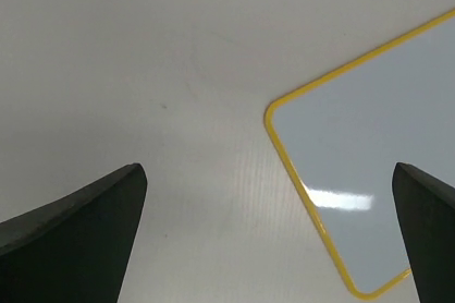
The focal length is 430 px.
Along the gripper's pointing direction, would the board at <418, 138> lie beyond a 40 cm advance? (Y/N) N.
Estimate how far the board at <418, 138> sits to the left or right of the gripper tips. With respect to the gripper tips, the lateral displacement of the board at <418, 138> is 15.1 cm to the right.
